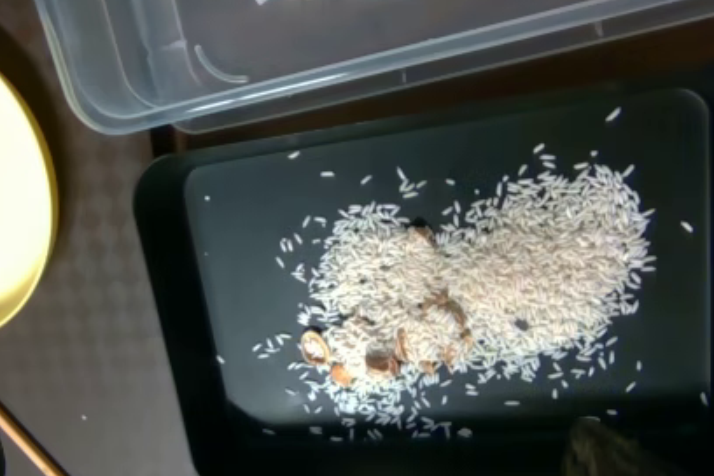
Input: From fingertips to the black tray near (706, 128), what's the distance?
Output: About 26 cm straight-line.
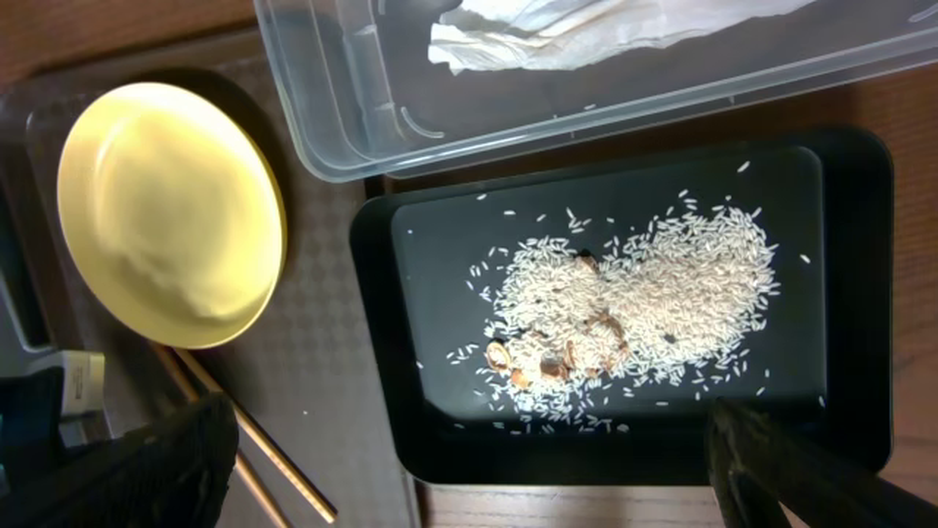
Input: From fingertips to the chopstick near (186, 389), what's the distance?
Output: About 37 cm straight-line.
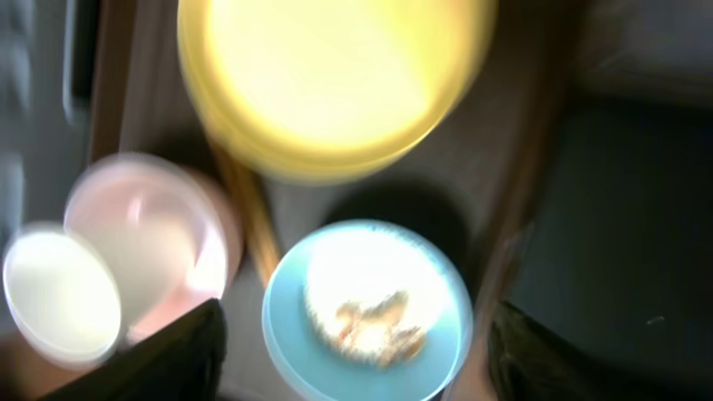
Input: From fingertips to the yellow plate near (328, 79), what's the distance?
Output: About 18 cm straight-line.
